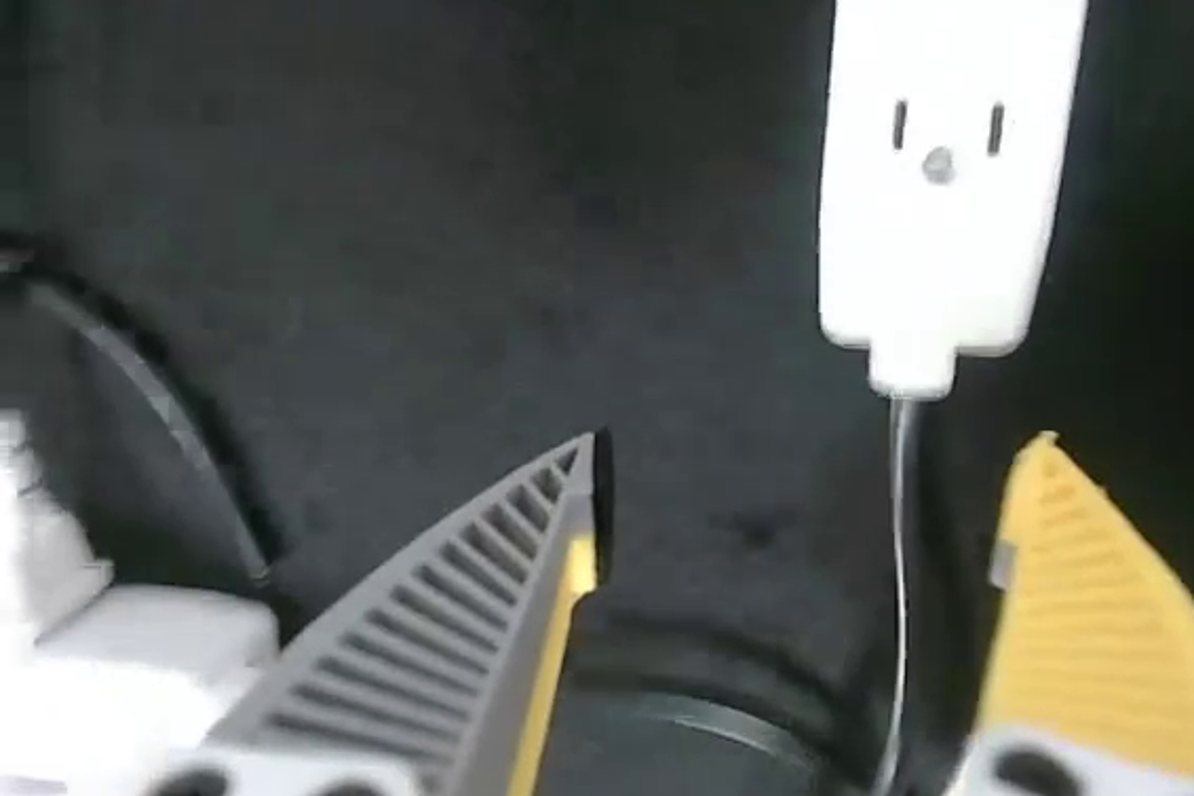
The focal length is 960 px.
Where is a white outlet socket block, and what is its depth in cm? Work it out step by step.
Pixel: (954, 64)
Endpoints: (824, 166), (1057, 188)
Apparent size = √((1057 - 824)² + (188 - 166)²) = 234 px
Real size ≈ 2.9 cm
Distance = focal length · real size / apparent size = 960 · 2.9 / 234 = 11.9 cm
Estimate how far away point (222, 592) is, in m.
0.187
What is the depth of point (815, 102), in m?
0.144
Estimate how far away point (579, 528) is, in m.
0.111
